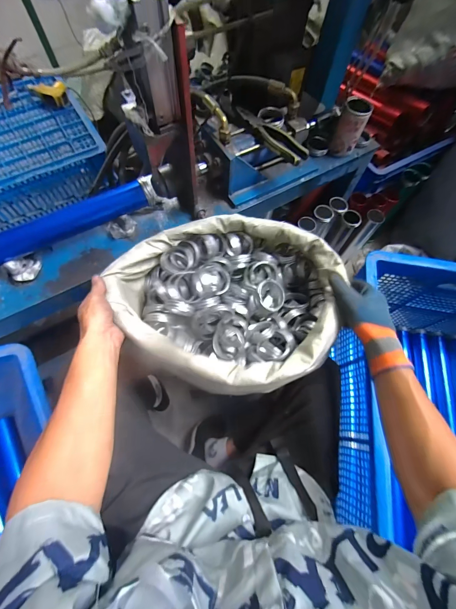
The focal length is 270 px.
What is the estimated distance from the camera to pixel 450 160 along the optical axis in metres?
0.904

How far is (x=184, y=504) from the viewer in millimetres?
430

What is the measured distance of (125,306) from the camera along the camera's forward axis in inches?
17.56

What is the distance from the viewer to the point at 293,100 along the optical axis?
576mm

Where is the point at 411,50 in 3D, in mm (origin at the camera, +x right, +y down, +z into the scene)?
(489, -673, 716)

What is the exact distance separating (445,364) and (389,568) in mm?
756

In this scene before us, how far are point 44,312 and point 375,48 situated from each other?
1066 mm

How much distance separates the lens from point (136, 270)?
508mm

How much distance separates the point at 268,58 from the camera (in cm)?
62.9

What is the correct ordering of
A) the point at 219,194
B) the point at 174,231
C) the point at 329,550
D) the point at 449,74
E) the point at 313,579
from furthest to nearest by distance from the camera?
the point at 449,74 → the point at 219,194 → the point at 174,231 → the point at 329,550 → the point at 313,579

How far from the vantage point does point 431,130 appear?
88.5cm

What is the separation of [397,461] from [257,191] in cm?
56.7

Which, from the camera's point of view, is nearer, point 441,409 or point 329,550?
point 329,550

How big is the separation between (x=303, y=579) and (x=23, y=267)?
2.033 feet

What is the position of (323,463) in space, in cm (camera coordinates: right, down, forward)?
(18.1, 30.2, 51.3)

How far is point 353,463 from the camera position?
1.891 ft

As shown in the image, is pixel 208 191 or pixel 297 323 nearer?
pixel 297 323

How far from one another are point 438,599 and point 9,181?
1156 mm

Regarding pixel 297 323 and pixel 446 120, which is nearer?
pixel 297 323

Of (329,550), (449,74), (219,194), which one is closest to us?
(329,550)

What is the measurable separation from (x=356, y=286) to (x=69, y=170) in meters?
0.894

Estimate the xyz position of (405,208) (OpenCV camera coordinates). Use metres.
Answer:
(0.705, -0.381, 1.070)

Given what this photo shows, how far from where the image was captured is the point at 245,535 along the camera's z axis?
1.196ft
